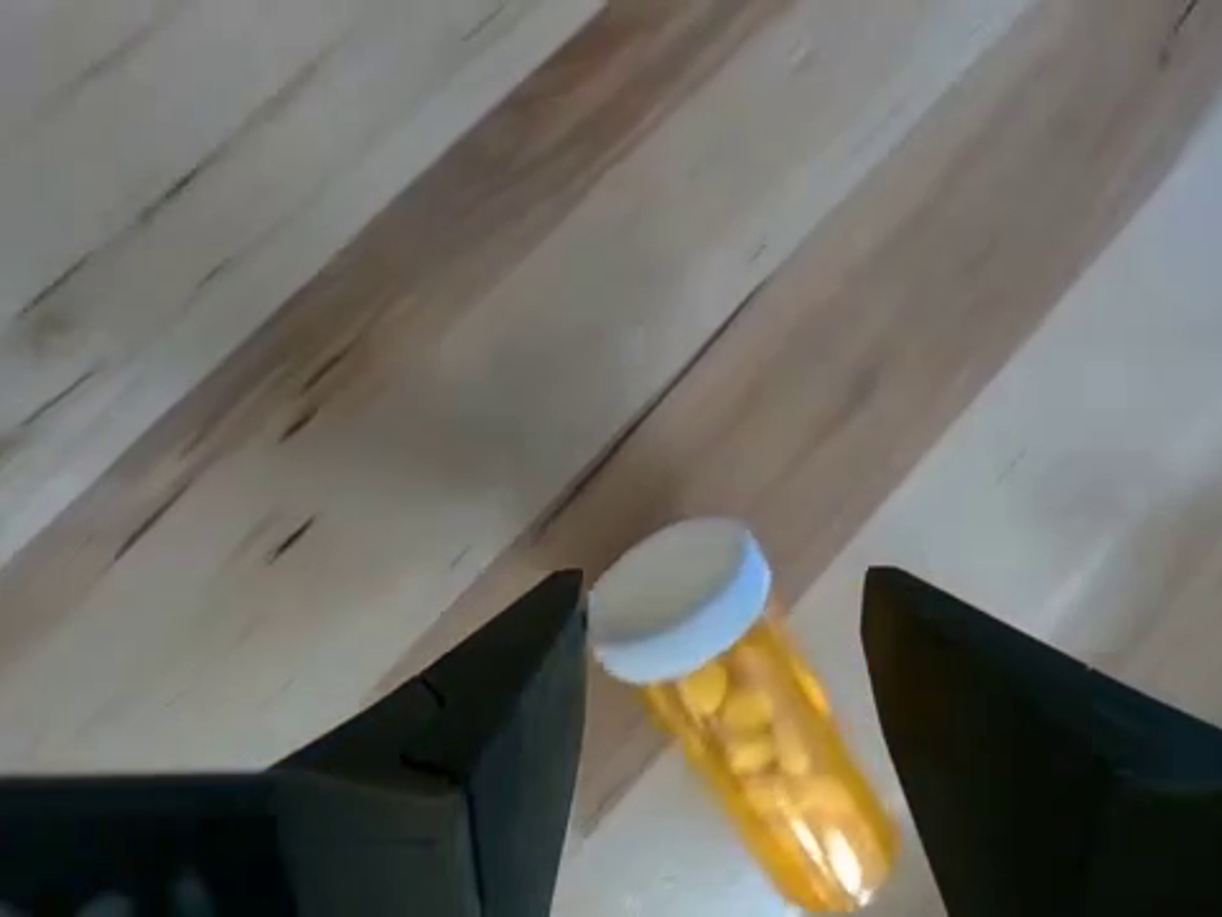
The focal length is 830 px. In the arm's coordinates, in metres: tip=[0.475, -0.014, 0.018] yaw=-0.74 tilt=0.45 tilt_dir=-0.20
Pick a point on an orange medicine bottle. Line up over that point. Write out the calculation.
Orange medicine bottle: pixel (691, 640)
Spot straight below the gripper: (741, 599)
Error right in the image: about -0.008 m
Error up in the image: about -0.005 m
Image right, in the arm's axes = (cos(yaw), sin(yaw)) = (cos(-0.74), sin(-0.74)) = (0.738, -0.674)
Image up, in the arm's axes = (-sin(yaw), cos(yaw)) = (0.674, 0.738)
Move = error right * image right + error up * image up = -0.008 * (0.738, -0.674) + (-0.005) * (0.674, 0.738) = (-0.009, 0.002) m
Target = tip + move = (0.475, -0.014) + (-0.009, 0.002) = (0.466, -0.012) m
Length of the move = sqrt((-0.009)^2 + 0.002^2) = 0.009 m
Lined up before moving (within 0.02 m)? 0.009 < 0.02, so yes
